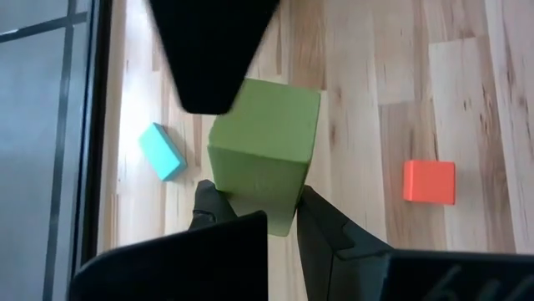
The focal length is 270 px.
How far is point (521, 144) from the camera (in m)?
0.198
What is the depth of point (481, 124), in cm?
20.7
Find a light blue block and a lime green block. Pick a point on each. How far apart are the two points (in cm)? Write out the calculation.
Light blue block: at (165, 159), depth ~ 28.2 cm
Lime green block: at (262, 136), depth ~ 7.7 cm
Gap in the image plane ~ 10.7 cm
Depth gap = 28.2 - 7.7 = 20.5 cm
Distance = sqrt(gap in the image plane**2 + depth gap**2) = sqrt(10.7**2 + 20.5**2) = 23.1 cm
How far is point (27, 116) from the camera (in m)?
1.744
